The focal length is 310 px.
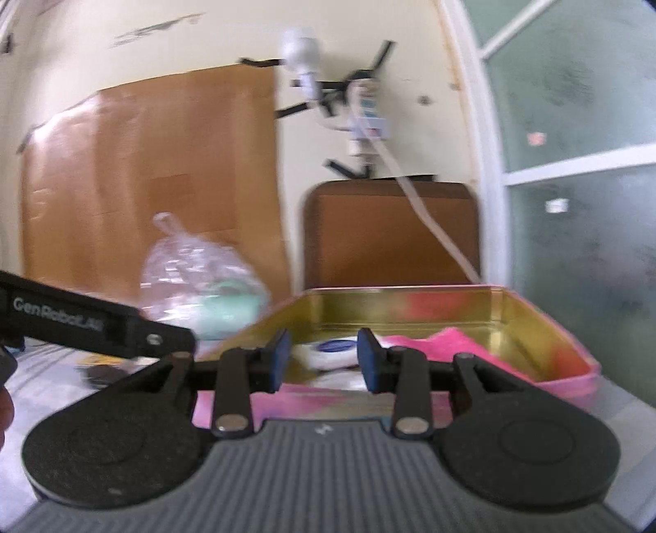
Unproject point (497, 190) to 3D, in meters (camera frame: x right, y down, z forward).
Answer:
(0.317, -0.162, 0.497)

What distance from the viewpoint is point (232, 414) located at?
61 millimetres

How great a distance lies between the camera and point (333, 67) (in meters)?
0.473

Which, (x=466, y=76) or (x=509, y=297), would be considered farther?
(x=466, y=76)

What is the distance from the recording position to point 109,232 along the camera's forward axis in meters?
0.468

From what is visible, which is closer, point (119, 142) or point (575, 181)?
point (575, 181)

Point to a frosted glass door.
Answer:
(573, 226)

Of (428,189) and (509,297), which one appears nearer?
(509,297)

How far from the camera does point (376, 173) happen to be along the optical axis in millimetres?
516

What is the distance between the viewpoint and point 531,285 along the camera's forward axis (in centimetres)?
46.6

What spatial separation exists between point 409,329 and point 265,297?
212mm

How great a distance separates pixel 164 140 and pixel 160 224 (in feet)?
0.518

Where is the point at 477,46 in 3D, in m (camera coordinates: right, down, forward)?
(0.308, -0.478, 0.440)

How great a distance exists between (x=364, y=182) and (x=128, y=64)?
598 mm

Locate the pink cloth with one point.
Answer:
[452,340]

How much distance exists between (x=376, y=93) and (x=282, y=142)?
19.9 cm

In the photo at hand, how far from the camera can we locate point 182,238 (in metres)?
0.473

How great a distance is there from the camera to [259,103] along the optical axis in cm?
47.1

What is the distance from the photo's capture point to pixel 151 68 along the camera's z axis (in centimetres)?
44.9
